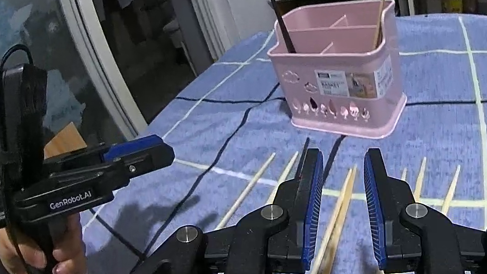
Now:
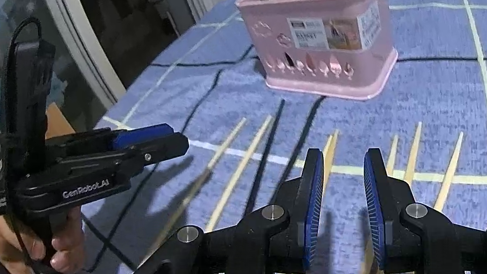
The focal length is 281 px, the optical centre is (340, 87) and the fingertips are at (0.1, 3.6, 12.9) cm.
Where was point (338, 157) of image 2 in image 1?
[357, 186]
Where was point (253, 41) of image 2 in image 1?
[280, 85]
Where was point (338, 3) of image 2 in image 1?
[358, 60]
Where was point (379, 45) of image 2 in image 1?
[391, 92]
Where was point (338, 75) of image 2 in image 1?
[356, 118]
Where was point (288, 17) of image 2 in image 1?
[314, 69]
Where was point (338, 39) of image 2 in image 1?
[358, 89]
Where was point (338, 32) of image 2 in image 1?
[358, 83]
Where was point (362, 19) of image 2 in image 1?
[378, 73]
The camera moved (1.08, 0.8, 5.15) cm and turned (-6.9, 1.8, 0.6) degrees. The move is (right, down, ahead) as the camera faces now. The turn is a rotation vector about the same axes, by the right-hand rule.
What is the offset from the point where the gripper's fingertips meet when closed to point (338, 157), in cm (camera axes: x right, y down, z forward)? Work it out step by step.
Same point in image 1: (357, 186)
Lens distortion: small
Corrected for the turn = (357, 186) rotated by (6.9, -1.8, -0.6) degrees = (349, 149)
Parallax in x = 349 - 338 = 11 px
Pixels from centre = 349 - 340 = 9 px
Depth = (focal length × move right - pixels from centre × move ahead) / parallax = (281 × 1.08 - 9 × 5.15) / 11 = (303.48 - 46.35) / 11 = 257.13 / 11 = 23.4 cm
Right of the camera ≈ -0.2 cm
Down from the camera ≈ 6.0 cm
Offset = (right, down, depth) - fingertips = (-0.2, 6.0, 23.4) - (0.1, 3.6, 12.9) = (-0.3, 2.4, 10.5) cm
Between the fingers? no
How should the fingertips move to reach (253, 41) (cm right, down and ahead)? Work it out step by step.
Same point in image 1: (280, 85)
Lens distortion: too large to triangulate
Depth by eye ≈ 29.9 cm
Right of the camera ≈ -9.7 cm
Down from the camera ≈ -5.1 cm
Offset = (right, down, depth) - fingertips = (-9.7, -5.1, 29.9) - (0.1, 3.6, 12.9) = (-9.8, -8.7, 17.0) cm
Between the fingers? no
